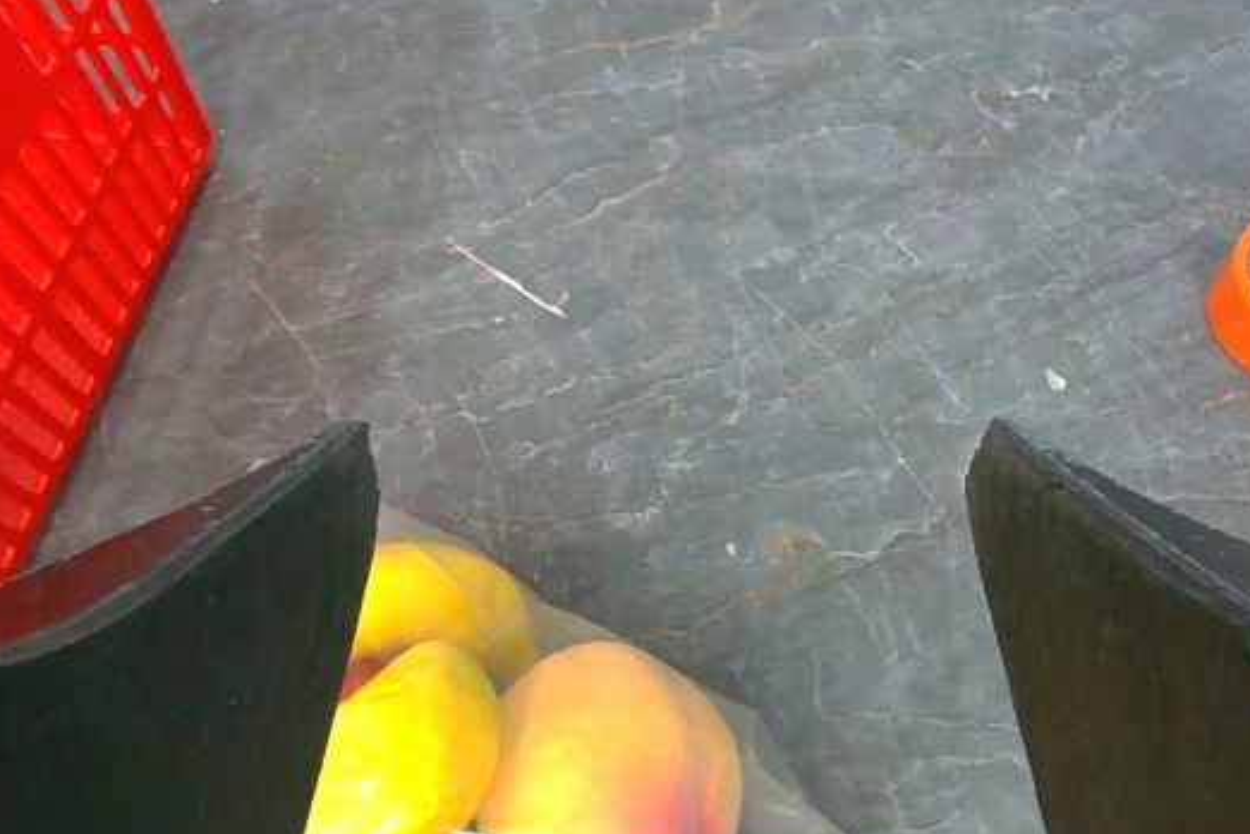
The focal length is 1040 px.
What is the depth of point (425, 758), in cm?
25.2
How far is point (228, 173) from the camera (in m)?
0.49
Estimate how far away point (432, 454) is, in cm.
40.9
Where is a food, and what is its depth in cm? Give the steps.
Location: (607, 818)
Endpoints: (499, 769), (741, 769)
Size in pixels = 741 - 499 = 242 px
Actual size ≈ 6.7 cm
Distance = focal length · actual size / size in pixels = 1040 · 6.7 / 242 = 28.8 cm
